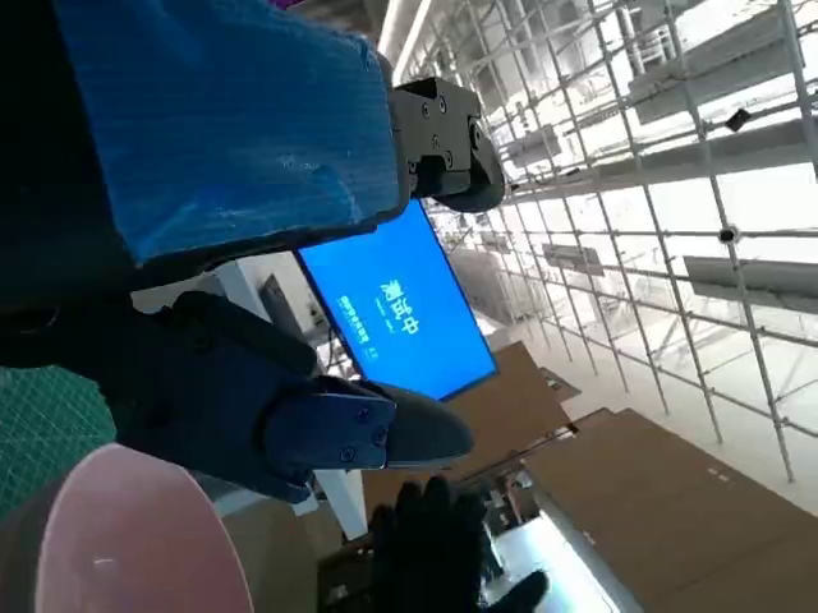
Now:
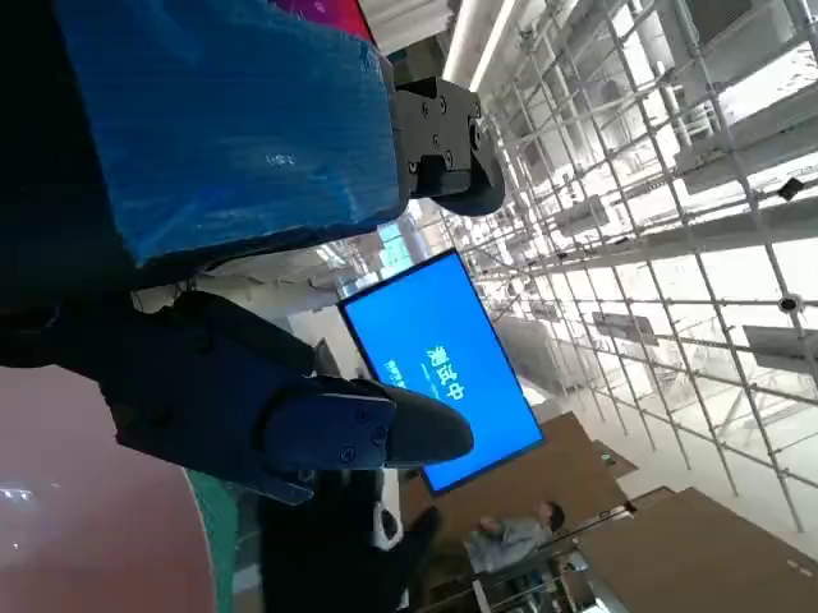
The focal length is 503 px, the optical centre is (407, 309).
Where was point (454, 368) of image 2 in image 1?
[409, 302]
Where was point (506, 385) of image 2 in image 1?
[462, 319]
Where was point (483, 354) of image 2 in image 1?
[438, 287]
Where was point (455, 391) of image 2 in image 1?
[410, 325]
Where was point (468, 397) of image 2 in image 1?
[423, 331]
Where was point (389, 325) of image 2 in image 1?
[341, 259]
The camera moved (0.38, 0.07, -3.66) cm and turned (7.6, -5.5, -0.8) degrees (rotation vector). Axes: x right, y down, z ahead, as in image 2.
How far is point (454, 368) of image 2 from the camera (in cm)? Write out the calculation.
Match in image 1: (409, 302)
Lens distortion: small
Corrected for the turn = (409, 302) rotated by (-7.6, 5.5, 0.8) degrees = (457, 370)
Shift in x = 457 - 454 = 3 px, too small to triangulate
Estimated depth ≈ 137.4 cm
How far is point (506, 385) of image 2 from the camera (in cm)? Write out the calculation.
Match in image 1: (462, 319)
Lens distortion: small
Corrected for the turn = (462, 319) rotated by (-7.6, 5.5, 0.8) degrees = (512, 388)
Shift in x = 512 - 506 = 6 px, too small to triangulate
Estimated depth ≈ 139.1 cm
